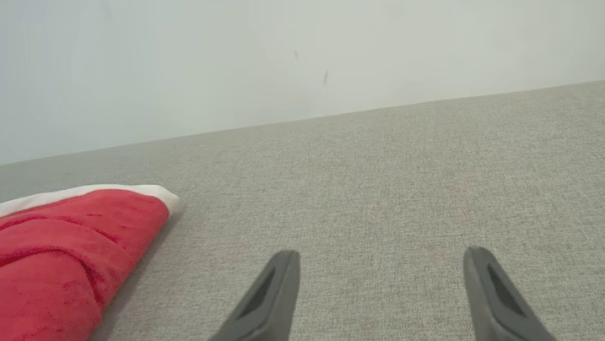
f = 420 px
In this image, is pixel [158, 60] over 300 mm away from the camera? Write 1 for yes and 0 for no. 1
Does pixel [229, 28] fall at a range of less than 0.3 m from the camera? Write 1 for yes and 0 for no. 0
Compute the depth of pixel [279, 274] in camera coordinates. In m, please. 0.100 m.
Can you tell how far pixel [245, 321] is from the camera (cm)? 8.6 cm.
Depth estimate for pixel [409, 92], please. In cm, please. 60.5 cm.
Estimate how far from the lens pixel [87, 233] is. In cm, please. 24.5 cm.
